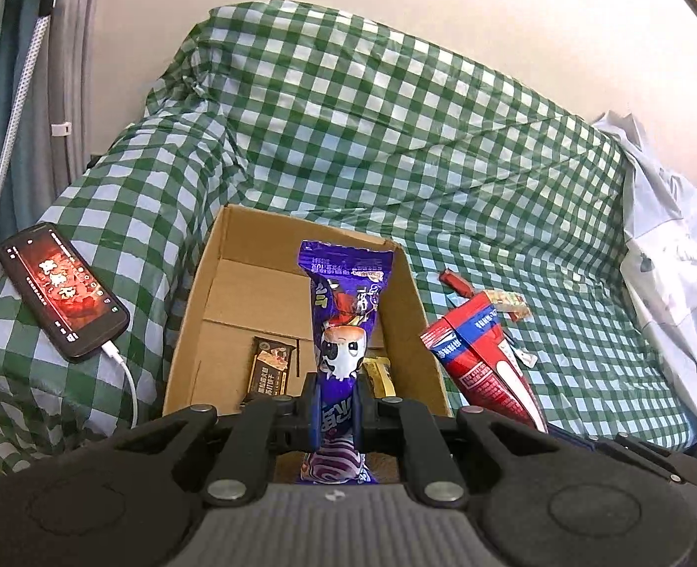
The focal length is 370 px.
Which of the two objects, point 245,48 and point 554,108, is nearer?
point 245,48

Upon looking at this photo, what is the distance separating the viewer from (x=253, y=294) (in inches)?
20.82

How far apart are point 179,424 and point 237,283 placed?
0.468 meters

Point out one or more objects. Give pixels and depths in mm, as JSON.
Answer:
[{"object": "purple packet", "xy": [344, 317], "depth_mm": 135}, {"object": "cardboard box", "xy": [243, 304], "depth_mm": 510}]

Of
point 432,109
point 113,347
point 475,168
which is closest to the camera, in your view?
point 113,347

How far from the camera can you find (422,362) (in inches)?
17.04

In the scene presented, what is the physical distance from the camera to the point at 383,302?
580 millimetres

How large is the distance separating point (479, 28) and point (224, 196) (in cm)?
75.2

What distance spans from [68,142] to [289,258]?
0.604 meters

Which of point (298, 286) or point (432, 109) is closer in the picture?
point (298, 286)

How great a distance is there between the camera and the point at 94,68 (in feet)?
2.315

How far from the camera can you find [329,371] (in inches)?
5.12

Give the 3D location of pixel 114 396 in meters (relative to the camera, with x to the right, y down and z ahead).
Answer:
(-0.200, 0.096, 0.261)

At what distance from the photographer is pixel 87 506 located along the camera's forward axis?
43 millimetres

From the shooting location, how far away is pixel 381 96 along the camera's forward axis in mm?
718

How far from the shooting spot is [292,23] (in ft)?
2.019

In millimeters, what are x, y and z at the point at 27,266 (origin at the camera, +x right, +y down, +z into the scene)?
(-297, -19, 246)

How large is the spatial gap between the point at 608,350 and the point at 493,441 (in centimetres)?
95.9
